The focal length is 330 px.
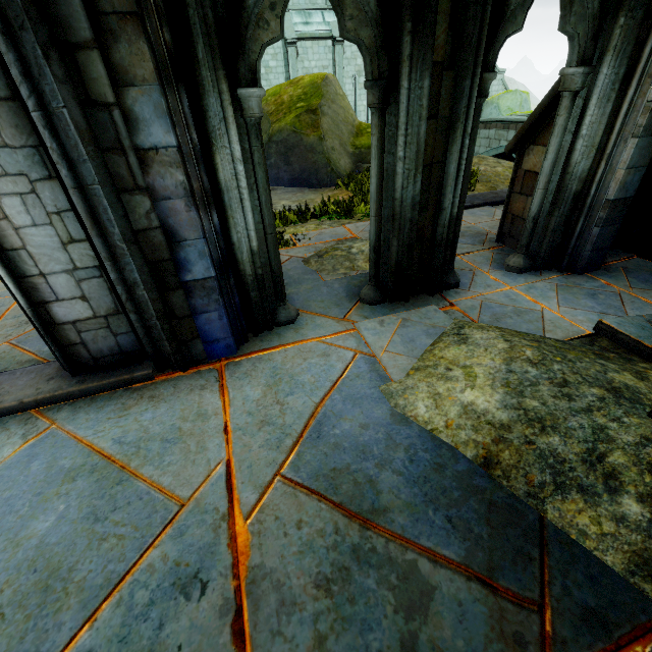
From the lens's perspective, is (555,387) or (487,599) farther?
(555,387)

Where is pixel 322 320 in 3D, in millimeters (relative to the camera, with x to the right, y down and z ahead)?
(-41, -65, 3789)

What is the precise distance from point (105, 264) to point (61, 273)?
36cm

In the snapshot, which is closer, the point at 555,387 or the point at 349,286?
the point at 555,387

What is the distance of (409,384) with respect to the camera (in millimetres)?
2834

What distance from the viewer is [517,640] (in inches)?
59.7

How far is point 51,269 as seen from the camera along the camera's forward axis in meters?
2.52

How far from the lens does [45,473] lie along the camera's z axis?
2.38 m

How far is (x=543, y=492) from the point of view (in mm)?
2008

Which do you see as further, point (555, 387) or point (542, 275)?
point (542, 275)

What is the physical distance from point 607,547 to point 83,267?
3.92 m

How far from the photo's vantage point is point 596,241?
409 centimetres

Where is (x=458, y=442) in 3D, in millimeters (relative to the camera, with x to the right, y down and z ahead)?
(961, 844, 2357)

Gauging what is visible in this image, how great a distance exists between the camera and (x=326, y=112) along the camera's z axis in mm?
11836

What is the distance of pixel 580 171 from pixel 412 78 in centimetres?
246

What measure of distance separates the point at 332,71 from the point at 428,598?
2736 centimetres

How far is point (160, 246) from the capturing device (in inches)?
101

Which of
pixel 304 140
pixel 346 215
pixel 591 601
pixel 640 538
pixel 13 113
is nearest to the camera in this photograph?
pixel 591 601

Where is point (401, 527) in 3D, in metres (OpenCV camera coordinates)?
(0.45, 1.20, 1.94)

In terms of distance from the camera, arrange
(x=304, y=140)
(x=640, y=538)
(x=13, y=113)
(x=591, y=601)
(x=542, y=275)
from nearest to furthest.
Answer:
(x=591, y=601) < (x=640, y=538) < (x=13, y=113) < (x=542, y=275) < (x=304, y=140)

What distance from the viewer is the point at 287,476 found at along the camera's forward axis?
225 cm

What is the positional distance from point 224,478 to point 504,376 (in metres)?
2.26

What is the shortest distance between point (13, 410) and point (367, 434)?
119 inches
